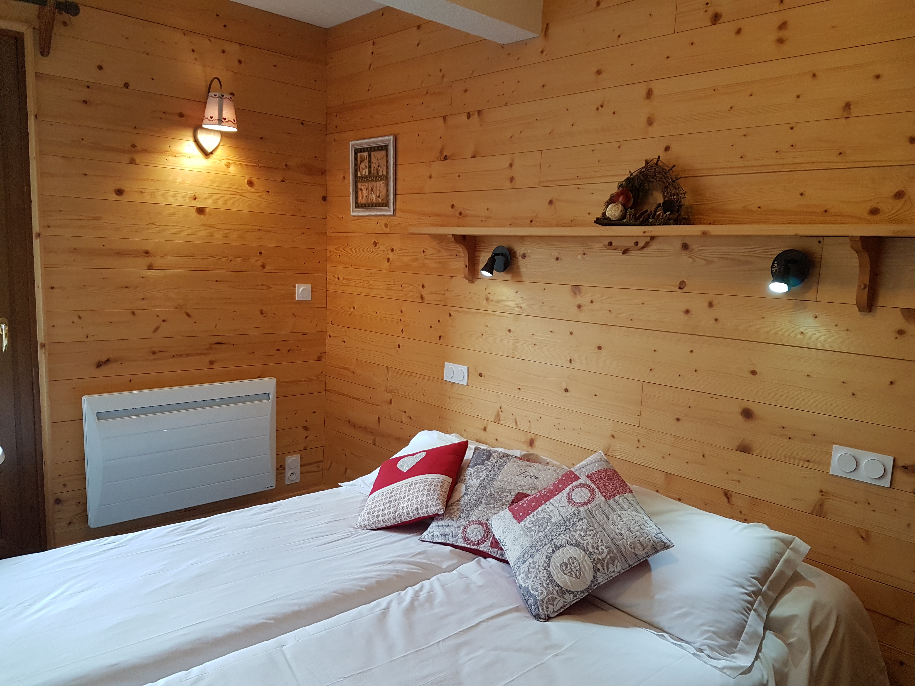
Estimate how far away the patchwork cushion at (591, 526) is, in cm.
187.4
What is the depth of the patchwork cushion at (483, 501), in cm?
213.2
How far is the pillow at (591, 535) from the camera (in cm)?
187.4
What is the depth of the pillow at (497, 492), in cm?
213.2
